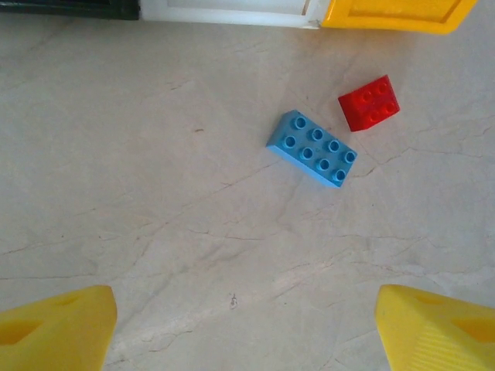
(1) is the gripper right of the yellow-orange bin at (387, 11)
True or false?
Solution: false
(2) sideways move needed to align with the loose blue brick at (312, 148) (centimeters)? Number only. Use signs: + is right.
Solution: 5.2
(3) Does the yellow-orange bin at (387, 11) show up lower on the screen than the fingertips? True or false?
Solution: false
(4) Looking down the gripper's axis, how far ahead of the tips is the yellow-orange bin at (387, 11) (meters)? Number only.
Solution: 0.183
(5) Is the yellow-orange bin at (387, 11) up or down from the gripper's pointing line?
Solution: up
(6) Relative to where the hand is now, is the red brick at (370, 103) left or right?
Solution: right
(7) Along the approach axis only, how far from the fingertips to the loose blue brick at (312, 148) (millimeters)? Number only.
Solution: 148
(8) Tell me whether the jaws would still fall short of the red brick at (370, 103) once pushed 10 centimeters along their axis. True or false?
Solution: true
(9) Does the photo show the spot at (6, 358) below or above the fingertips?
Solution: below
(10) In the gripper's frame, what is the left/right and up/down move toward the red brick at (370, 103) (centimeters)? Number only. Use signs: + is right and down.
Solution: [10.0, -2.7]
